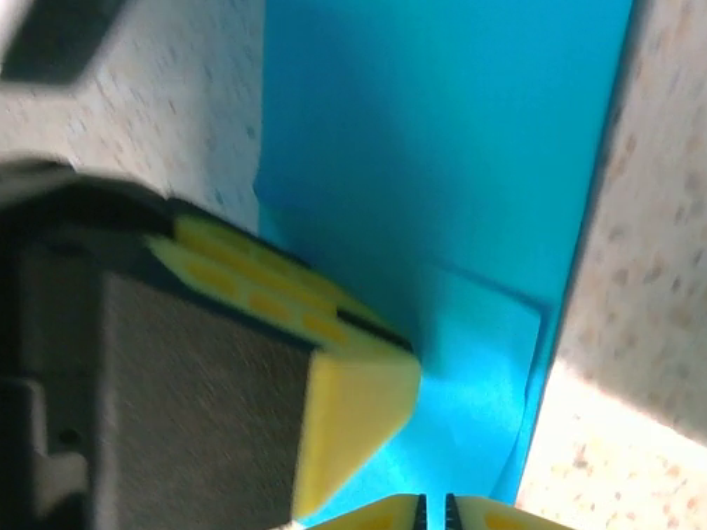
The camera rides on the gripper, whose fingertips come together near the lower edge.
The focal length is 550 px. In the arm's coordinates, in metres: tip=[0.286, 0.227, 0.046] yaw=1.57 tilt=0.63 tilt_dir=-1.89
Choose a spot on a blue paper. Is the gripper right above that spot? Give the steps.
Blue paper: at (436, 101)
Spot straight below the gripper: (533, 431)
Gap right in the picture ~ -0.025 m
Gap up in the picture ~ 0.071 m
Picture right, in the arm's axes = (cos(yaw), sin(yaw)) = (cos(1.57), sin(1.57)) = (0.001, 1.000)
Picture up, in the arm's axes = (-sin(yaw), cos(yaw)) = (-1.000, 0.001)
Move = gap right * picture right + gap up * picture up = -0.025 * (0.001, 1.000) + 0.071 * (-1.000, 0.001) = (-0.071, -0.025) m
New position = tip + move = (0.286, 0.227) + (-0.071, -0.025) = (0.215, 0.202) m
Length of the move = sqrt((-0.071)**2 + (-0.025)**2) = 0.075 m
Lined up (within 0.02 m)? 0.075 >= 0.02, so no
